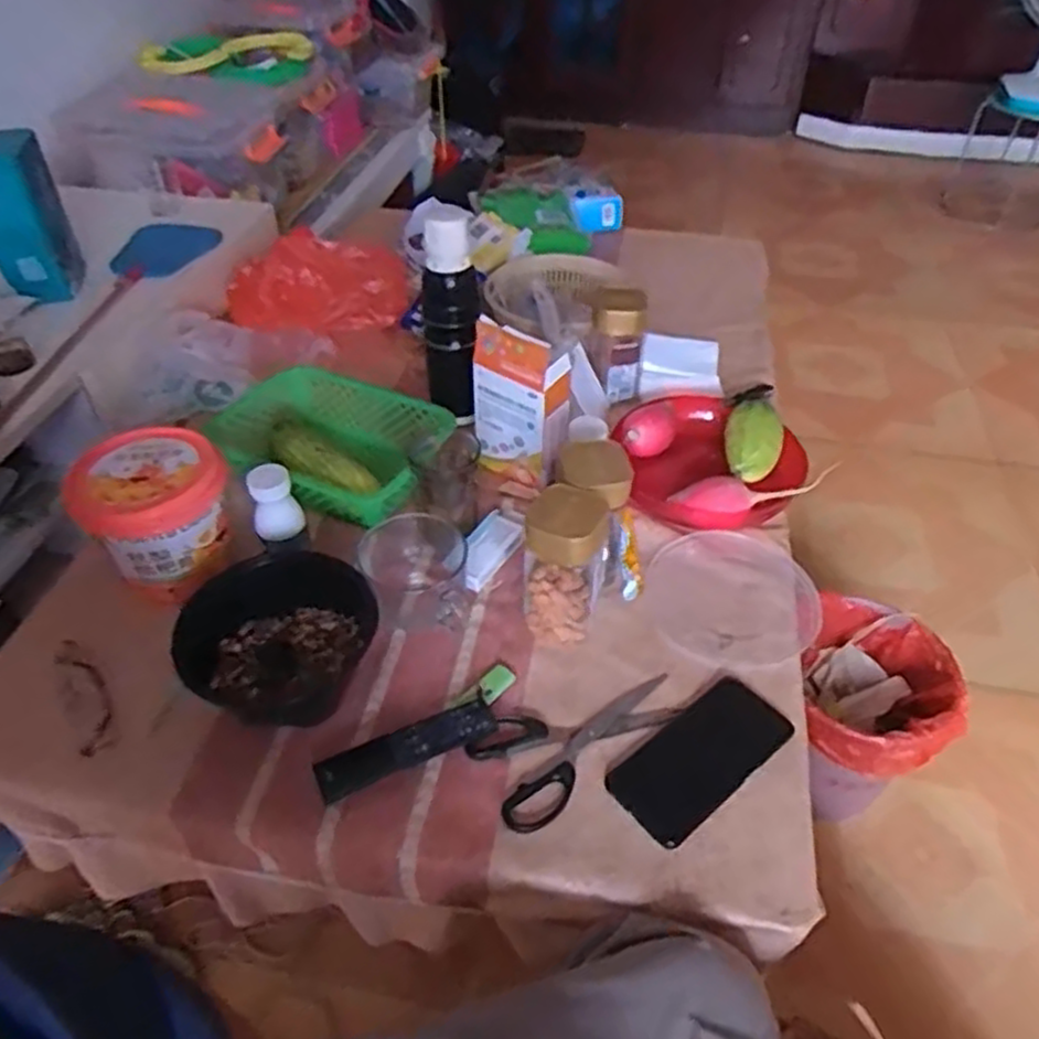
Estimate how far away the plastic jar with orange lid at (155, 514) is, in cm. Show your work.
Opposite edges: (158, 426), (160, 600)
Physical size across the line of sight ≈ 17.1 cm
Size in the image = √((160 - 158)² + (600 - 426)²) = 174 px
Focal length ≈ 790 px
Depth = focal length · physical size / size in the image = 790 · 17.1 / 174 = 77.6 cm
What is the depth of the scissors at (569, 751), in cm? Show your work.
Opposite edges: (501, 815), (666, 675)
Physical size across the line of sight ≈ 18.8 cm
Size in the image = √((666 - 501)² + (815 - 675)²) = 216 px
Depth = focal length · physical size / size in the image = 790 · 18.8 / 216 = 68.8 cm
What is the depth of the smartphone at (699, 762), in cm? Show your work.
Opposite edges: (633, 819), (761, 696)
Physical size across the line of sight ≈ 14.9 cm
Size in the image = √((761 - 633)² + (819 - 696)²) = 178 px
Depth = focal length · physical size / size in the image = 790 · 14.9 / 178 = 66.1 cm
